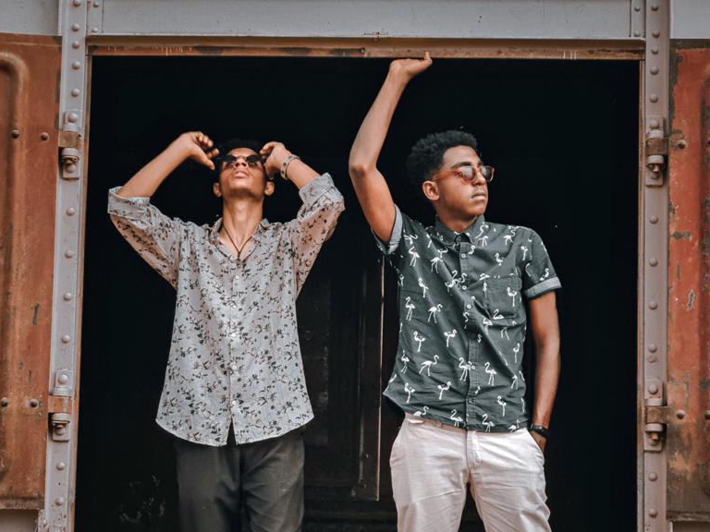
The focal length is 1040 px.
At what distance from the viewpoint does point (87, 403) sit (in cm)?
492

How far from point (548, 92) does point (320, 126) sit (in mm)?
1107

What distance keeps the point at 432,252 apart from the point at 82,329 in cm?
202

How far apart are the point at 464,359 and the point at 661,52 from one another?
1.20 metres

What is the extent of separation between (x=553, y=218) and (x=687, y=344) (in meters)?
1.79

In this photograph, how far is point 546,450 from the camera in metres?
4.91

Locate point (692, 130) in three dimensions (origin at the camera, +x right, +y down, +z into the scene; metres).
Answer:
(1.09, -0.44, 3.37)

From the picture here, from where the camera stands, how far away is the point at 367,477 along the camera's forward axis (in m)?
4.91

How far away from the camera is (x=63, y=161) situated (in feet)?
11.4

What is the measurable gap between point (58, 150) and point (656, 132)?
1961 millimetres

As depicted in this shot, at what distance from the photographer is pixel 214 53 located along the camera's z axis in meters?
3.53

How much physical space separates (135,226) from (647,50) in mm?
1847

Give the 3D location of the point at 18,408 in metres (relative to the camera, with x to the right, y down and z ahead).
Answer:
(-1.09, 0.46, 3.39)

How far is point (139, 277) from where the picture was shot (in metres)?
5.05

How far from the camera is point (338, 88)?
4980 mm

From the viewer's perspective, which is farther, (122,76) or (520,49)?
(122,76)

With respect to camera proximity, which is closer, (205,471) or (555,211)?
(205,471)

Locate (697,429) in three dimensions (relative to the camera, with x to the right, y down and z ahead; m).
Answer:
(1.08, 0.51, 3.30)

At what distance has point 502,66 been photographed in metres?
4.62

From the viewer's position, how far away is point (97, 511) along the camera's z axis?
492 cm

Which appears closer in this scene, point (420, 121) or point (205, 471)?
point (205, 471)
